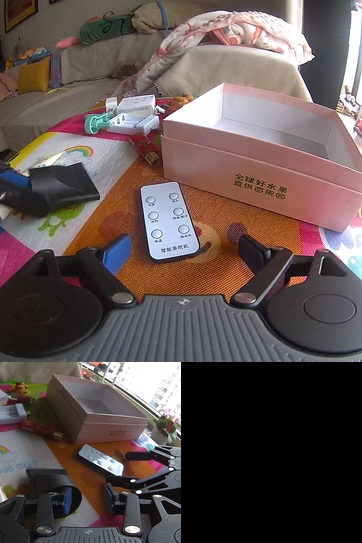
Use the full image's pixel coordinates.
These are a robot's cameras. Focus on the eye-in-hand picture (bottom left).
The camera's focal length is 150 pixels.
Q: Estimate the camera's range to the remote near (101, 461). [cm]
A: That's 25.8 centimeters.
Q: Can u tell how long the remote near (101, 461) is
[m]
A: around 0.084 meters
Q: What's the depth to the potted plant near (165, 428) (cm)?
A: It's 161.8 centimeters away.
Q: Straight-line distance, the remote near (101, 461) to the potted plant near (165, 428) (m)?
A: Roughly 1.664 meters.
